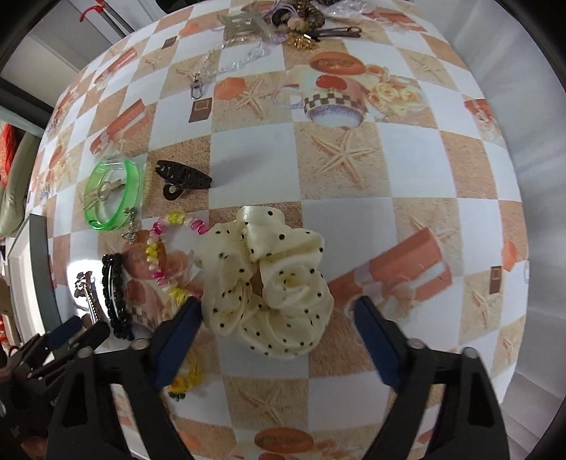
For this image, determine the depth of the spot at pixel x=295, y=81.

About 6.0 in

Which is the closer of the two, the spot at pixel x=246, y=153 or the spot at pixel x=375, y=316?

The spot at pixel x=375, y=316

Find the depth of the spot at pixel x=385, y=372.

About 2.7 in

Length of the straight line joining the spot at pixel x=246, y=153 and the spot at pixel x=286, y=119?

About 1.7 in

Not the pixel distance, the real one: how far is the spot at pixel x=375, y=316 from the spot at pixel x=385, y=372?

About 1.0 in

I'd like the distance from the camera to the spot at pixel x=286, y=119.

About 6.0 in

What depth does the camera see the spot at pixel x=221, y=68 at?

About 6.4 in

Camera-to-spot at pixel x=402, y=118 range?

About 5.5 in

